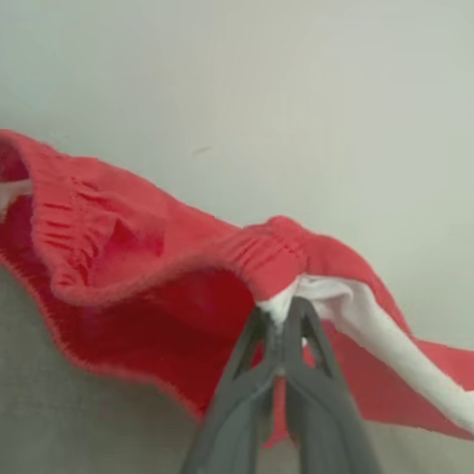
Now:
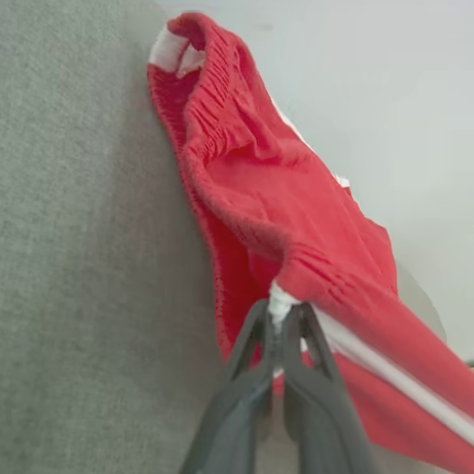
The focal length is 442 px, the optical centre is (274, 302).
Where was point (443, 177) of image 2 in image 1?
[406, 247]
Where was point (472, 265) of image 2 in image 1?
[459, 318]
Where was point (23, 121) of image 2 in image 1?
out of view
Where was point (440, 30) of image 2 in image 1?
[366, 121]
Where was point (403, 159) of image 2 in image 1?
[362, 239]
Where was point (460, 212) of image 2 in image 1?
[433, 274]
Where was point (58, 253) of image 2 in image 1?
out of view
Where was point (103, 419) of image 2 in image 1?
out of view
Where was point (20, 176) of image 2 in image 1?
out of view
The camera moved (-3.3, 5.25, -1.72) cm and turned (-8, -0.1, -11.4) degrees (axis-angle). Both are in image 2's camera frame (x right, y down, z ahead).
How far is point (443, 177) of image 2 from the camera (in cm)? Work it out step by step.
Same point in image 1: (406, 247)
Lens distortion: small
Without the rotation = (406, 247) rotated by (8, 0.1, 11.4) degrees = (425, 211)
Shift in y = 211 - 177 = 34 px
Pixels from centre = 211 - 302 = -91 px
Depth = (focal length * move down - pixels from centre * move ahead) / shift = (442 * 5.25 - (-91) * (-1.72)) / 34 = (2320.5 - 156.52) / 34 = 2163.98 / 34 = 63.6 cm
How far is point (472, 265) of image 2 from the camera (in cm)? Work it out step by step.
Same point in image 1: (459, 318)
Lens distortion: small
Without the rotation = (459, 318) rotated by (8, 0.1, 11.4) degrees = (459, 293)
Shift in y = 293 - 265 = 28 px
Pixels from centre = 293 - 302 = -9 px
Depth = (focal length * move down - pixels from centre * move ahead) / shift = (442 * 5.25 - (-9) * (-1.72)) / 28 = (2320.5 - 15.48) / 28 = 2305.02 / 28 = 82.3 cm
